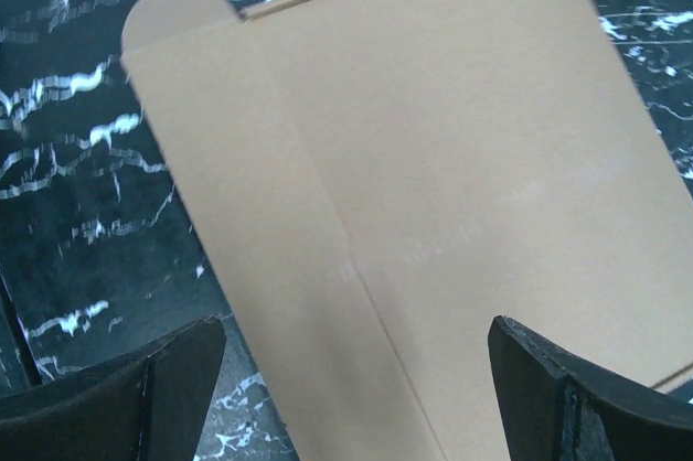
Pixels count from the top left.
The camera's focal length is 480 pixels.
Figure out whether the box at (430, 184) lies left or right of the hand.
Right.
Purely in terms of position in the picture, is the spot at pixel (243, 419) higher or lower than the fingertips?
Lower.
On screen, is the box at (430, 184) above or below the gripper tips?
Above.
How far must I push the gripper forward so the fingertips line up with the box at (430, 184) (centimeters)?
Approx. 10.0 cm.
